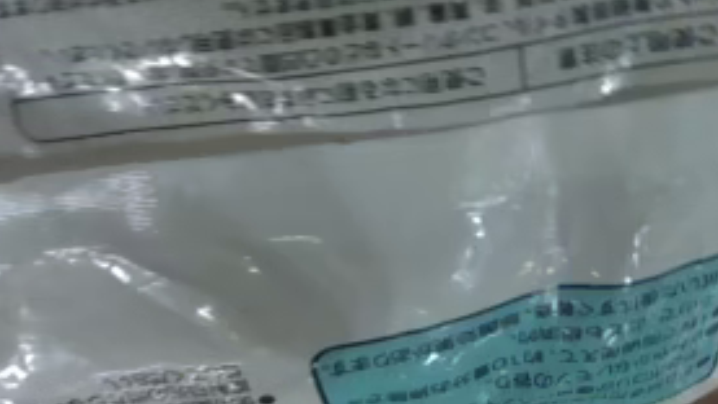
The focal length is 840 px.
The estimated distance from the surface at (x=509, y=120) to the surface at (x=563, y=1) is 1.8 centimetres.
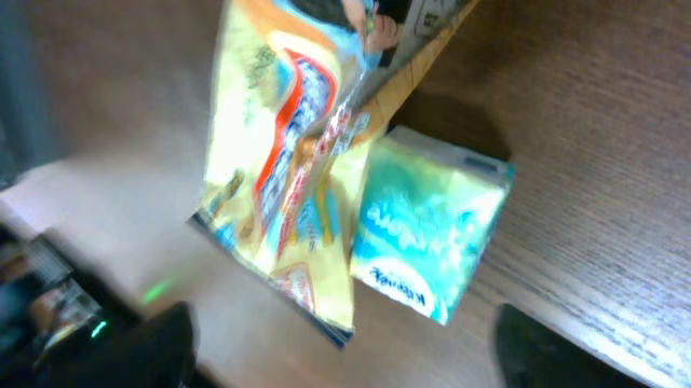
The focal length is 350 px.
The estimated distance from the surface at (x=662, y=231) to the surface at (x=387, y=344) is 15.2 centimetres.
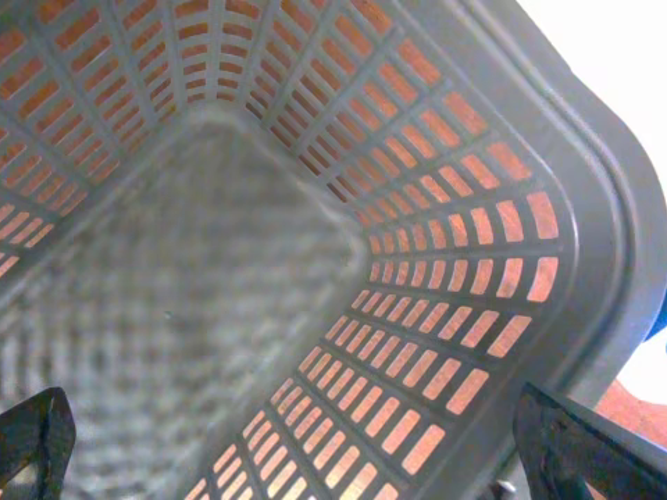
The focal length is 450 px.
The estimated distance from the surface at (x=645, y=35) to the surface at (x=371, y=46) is 27.7 centimetres.
